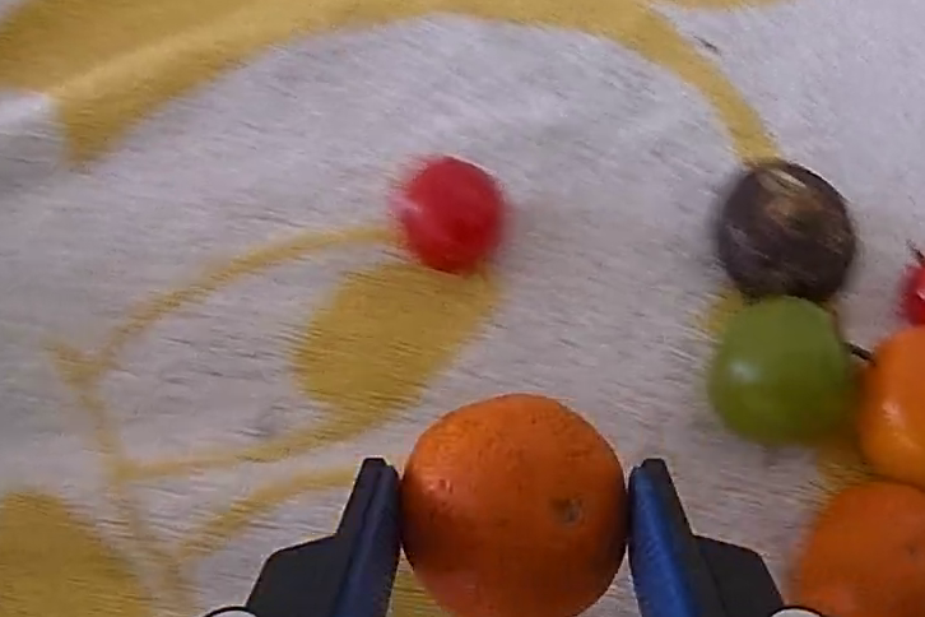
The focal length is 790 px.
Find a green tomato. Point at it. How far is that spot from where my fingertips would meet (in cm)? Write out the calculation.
Where the fingertips would meet: at (506, 491), depth ≈ 13.1 cm
Green tomato: at (781, 363), depth ≈ 16.1 cm
Forward = object depth - fingertip depth = 16.1 - 13.1 = 3.0 cm
Right of the fingertips ≈ 5.9 cm
Down from the fingertips ≈ -1.8 cm
Straight-line distance = √(forward² + right² + down²) = √(3.0² + 5.9² + (-1.8)²) = 6.9 cm
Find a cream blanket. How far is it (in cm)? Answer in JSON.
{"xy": [136, 52], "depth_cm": 22.9}
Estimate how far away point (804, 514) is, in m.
0.170
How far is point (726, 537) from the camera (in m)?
0.167
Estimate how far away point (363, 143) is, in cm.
21.6
